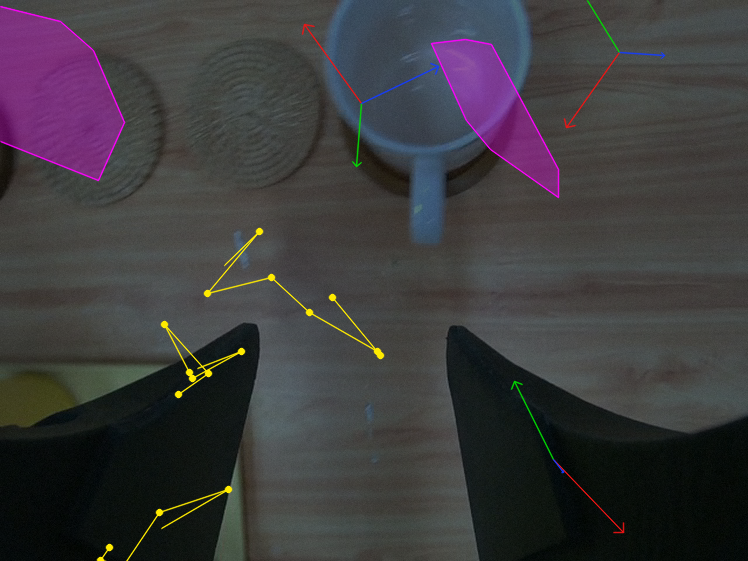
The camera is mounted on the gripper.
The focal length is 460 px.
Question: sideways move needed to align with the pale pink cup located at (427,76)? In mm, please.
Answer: right 42

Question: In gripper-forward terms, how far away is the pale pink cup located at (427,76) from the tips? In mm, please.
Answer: 197

